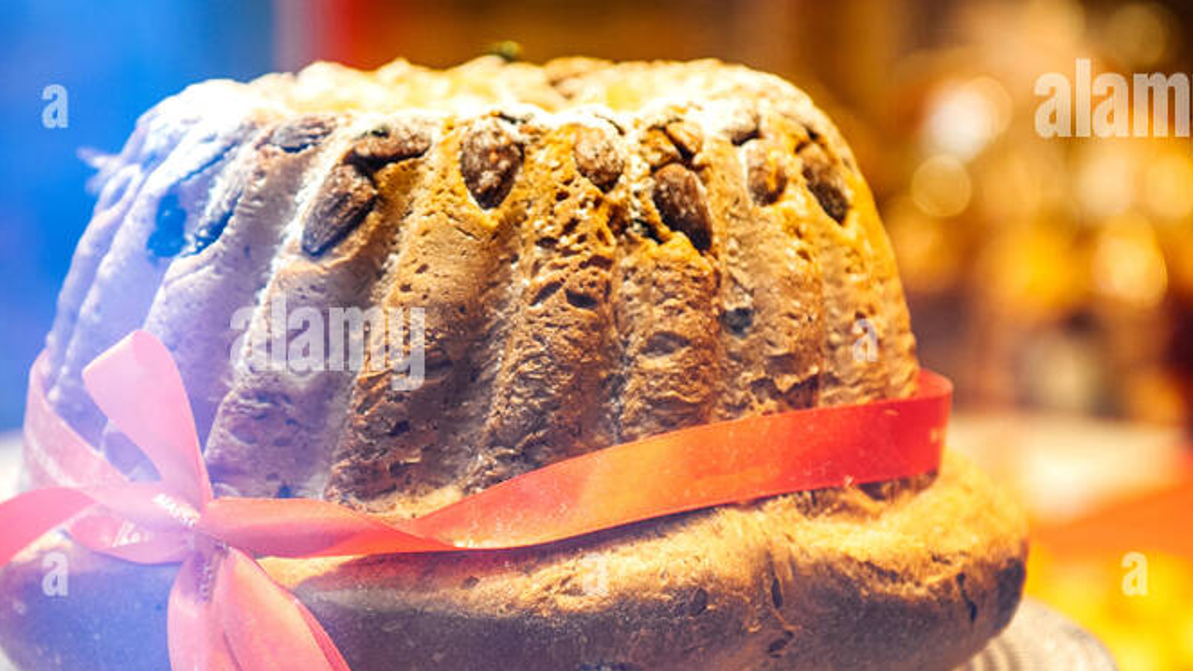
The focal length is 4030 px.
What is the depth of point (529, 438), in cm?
88.8
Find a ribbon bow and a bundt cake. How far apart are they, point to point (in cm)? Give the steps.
Ribbon bow: at (254, 529), depth ≈ 87.9 cm
Bundt cake: at (513, 360), depth ≈ 89.0 cm
Gap across the image ≈ 6.8 cm
Depth gap = 89.0 − 87.9 = 1.1 cm
Total distance = √(gap across the image² + depth gap²) = √(6.8² + 1.1²) = 6.9 cm
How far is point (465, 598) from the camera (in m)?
0.876
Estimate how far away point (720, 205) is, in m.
0.913
